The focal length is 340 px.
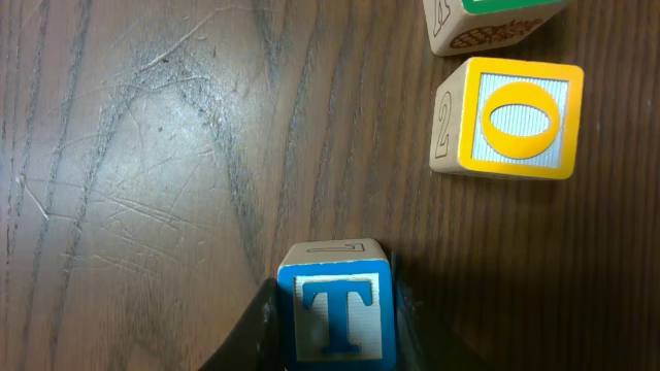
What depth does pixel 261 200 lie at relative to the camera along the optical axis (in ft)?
0.391

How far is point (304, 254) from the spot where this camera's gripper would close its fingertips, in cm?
1.6

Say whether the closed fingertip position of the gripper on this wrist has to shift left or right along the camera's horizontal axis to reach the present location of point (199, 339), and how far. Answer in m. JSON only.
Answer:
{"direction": "left", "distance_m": 0.046}

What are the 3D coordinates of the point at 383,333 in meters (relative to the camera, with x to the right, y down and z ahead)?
(0.014, 0.038, 0.084)

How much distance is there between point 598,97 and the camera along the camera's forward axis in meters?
0.112

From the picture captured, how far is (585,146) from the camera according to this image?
0.113 meters

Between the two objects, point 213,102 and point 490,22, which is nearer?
point 490,22

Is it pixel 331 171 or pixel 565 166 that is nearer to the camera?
pixel 565 166

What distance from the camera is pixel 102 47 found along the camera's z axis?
122mm

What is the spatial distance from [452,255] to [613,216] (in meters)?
0.055

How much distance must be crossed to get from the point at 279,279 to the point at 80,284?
0.288 ft

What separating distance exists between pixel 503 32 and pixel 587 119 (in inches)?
1.74

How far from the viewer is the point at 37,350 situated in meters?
0.124

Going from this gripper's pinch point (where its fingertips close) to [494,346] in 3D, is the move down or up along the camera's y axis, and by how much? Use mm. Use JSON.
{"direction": "down", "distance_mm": 21}

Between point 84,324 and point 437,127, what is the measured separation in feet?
0.476

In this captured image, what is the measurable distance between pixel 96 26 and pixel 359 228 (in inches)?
4.78

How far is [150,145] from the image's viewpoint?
121 mm

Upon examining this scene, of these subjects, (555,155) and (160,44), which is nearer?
(555,155)

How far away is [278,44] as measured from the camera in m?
0.119

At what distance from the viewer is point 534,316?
114 mm

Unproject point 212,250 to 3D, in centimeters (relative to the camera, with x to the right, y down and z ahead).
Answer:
(-4.1, 2.4, 12.0)

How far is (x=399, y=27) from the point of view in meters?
0.116

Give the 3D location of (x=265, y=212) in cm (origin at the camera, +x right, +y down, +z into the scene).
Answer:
(-2.2, 1.0, 11.9)

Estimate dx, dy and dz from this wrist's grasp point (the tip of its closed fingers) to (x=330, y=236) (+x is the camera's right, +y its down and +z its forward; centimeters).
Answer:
(0.2, -1.6, 2.3)

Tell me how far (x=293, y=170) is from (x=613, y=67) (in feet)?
0.375
